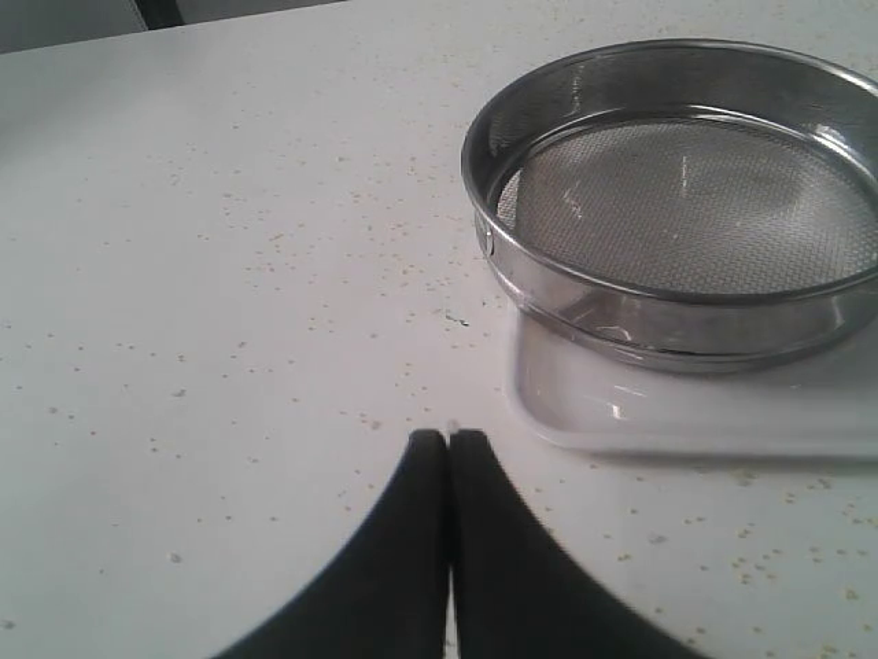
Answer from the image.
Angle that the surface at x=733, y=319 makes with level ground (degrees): 80 degrees
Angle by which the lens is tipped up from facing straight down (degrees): 44 degrees
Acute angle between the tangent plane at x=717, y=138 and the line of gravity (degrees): 88 degrees
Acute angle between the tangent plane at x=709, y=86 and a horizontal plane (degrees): 83 degrees
